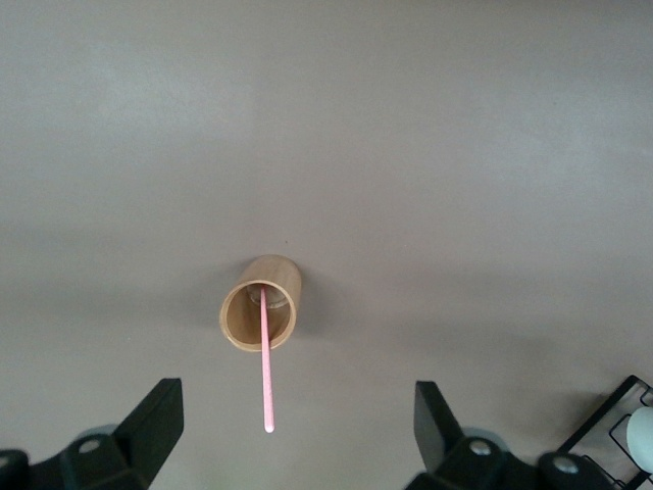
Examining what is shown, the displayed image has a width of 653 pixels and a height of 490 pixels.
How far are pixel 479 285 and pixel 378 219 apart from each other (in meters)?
0.169

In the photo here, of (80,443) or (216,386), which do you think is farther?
(216,386)

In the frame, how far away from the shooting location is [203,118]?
19.54 inches

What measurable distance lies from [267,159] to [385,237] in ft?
0.604

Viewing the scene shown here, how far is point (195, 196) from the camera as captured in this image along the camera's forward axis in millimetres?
515

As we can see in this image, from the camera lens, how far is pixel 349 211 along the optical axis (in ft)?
1.713

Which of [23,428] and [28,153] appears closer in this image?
[28,153]

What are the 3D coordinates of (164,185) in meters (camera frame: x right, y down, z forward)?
(-0.214, -0.080, 0.512)

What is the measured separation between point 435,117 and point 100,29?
1.394 feet

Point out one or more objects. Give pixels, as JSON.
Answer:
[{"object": "brown cup", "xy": [260, 303]}]

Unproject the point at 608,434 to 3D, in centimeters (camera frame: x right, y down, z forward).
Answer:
(42.0, 28.2, 58.8)

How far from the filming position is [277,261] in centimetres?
50.5

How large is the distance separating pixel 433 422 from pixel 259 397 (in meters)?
0.501

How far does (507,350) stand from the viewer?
564 millimetres

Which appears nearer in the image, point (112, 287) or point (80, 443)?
point (80, 443)

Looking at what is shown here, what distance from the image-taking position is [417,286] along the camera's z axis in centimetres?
54.4

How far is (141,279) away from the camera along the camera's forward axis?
537 millimetres

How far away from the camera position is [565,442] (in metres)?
0.594
